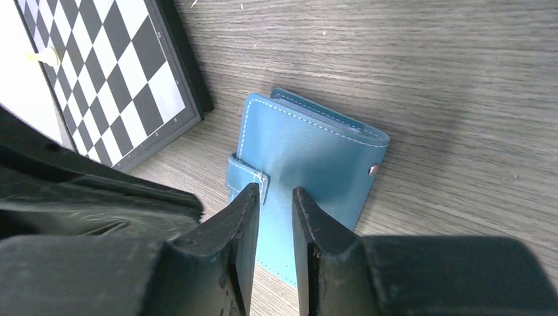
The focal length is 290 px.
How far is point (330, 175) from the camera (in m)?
0.13
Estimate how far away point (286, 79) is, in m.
0.17
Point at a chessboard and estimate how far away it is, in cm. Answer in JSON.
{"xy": [130, 93], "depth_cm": 24.7}
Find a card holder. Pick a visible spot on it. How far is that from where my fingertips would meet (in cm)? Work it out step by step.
Where the fingertips would meet: at (274, 191), depth ≈ 14.9 cm
Card holder: at (306, 147), depth ≈ 13.6 cm
Ahead = object depth − fingertip depth = 13.6 − 14.9 = -1.3 cm
Right of the fingertips ≈ 1.6 cm
Down from the fingertips ≈ -2.2 cm
Distance = √(ahead² + right² + down²) = √((-1.3)² + 1.6² + (-2.2)²) = 3.0 cm
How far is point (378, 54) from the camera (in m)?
0.13
